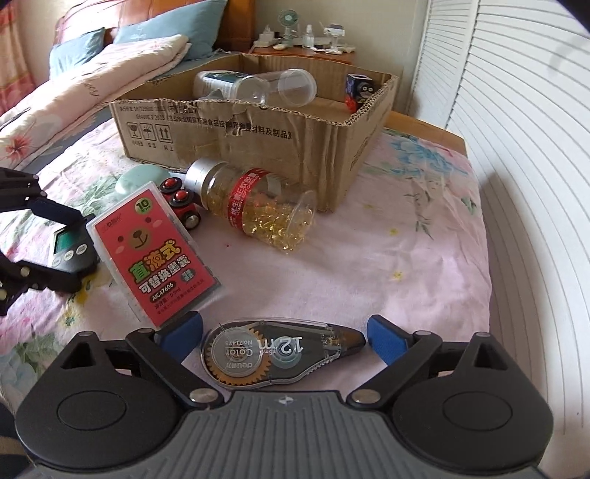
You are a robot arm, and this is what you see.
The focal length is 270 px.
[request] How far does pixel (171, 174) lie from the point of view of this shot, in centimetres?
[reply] about 24.8 cm
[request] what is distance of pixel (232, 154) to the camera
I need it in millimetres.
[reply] about 203 mm
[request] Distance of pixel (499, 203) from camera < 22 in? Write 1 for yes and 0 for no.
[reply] 1
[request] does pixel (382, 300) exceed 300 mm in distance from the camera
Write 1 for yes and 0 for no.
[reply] 0
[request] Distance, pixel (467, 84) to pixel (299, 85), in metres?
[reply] about 0.507 m
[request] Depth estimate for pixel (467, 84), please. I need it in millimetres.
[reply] about 465 mm
